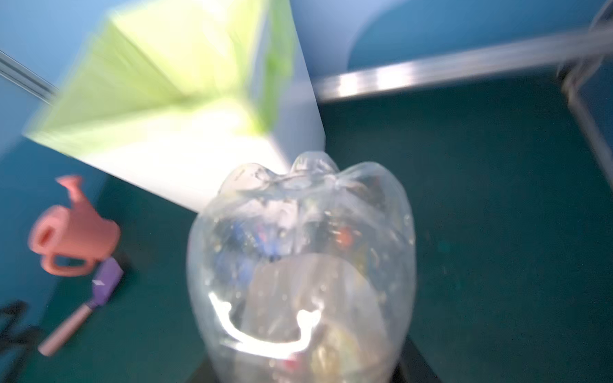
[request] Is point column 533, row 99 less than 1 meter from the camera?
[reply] yes
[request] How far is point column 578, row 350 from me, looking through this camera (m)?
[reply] 0.308
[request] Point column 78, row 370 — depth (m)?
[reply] 0.482
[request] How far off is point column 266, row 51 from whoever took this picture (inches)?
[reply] 8.8
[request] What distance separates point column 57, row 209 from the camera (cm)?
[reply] 51.8
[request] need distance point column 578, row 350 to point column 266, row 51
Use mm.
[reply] 504
